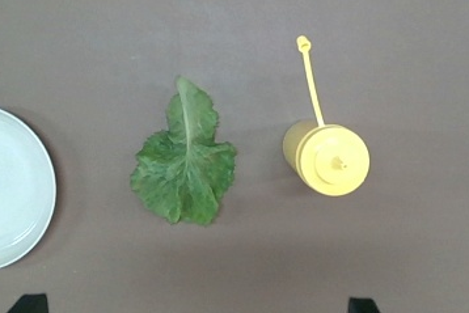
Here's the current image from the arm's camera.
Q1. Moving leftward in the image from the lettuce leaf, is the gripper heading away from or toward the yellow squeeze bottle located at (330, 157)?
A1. Away from.

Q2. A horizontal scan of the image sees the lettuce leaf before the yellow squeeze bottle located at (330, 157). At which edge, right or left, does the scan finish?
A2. Right.

